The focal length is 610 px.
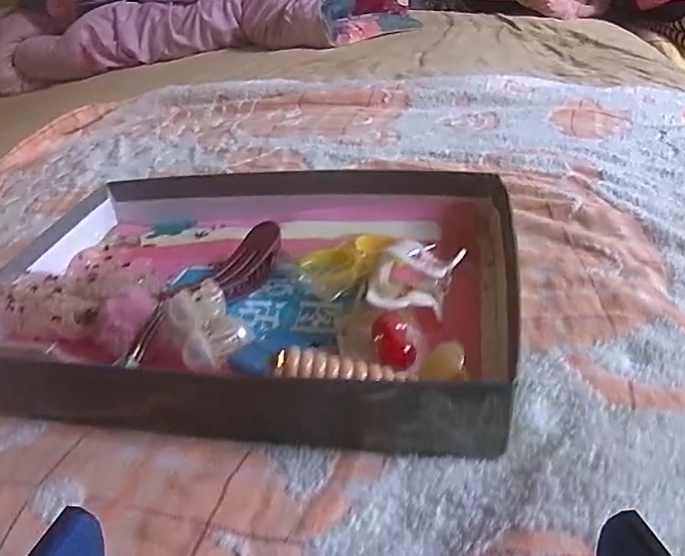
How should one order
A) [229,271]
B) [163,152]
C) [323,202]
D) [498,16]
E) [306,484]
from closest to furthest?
[306,484], [229,271], [323,202], [163,152], [498,16]

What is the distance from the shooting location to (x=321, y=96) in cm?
73.1

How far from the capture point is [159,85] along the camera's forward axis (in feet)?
3.645

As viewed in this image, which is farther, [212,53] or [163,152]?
[212,53]

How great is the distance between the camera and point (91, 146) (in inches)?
28.13

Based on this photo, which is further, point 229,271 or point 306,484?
point 229,271

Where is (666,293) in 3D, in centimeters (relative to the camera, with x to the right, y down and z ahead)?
(19.0, 0.5, 32.4)

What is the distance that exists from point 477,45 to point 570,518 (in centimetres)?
106.3

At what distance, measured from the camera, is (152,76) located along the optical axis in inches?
48.09

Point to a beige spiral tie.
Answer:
(337,368)

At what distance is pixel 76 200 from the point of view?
549 millimetres

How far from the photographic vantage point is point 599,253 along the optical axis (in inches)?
14.37

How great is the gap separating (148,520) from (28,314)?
0.157 m

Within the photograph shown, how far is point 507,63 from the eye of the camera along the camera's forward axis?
3.082 feet

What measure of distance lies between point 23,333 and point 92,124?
1.899 ft

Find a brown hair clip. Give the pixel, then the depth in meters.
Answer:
(253, 252), 0.371 meters

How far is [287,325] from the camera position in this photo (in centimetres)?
32.5

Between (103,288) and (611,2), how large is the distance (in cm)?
170.1

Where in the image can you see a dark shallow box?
(215, 406)

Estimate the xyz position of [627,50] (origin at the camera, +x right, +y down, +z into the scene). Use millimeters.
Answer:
(537, -449, 1023)
